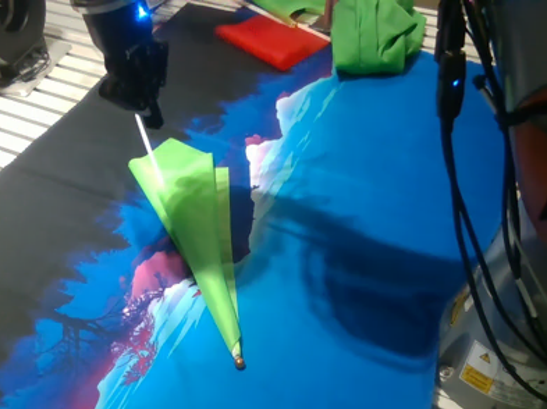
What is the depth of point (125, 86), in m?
0.783
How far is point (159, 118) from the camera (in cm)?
83.2
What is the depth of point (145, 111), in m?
0.804
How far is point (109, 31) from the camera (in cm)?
70.8
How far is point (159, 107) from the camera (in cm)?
82.2
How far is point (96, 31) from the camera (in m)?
0.715
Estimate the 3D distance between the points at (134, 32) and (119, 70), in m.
0.048
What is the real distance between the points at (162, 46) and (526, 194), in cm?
48.1
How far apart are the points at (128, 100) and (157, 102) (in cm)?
6.3
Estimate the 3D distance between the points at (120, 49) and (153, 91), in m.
0.083
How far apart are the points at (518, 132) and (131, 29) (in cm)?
42.4
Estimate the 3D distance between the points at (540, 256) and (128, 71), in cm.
48.8
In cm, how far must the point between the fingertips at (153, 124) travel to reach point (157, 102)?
3.3
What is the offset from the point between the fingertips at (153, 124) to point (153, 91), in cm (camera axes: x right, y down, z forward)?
0.4, -3.5, -3.5
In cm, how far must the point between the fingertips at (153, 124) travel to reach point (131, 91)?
6.5
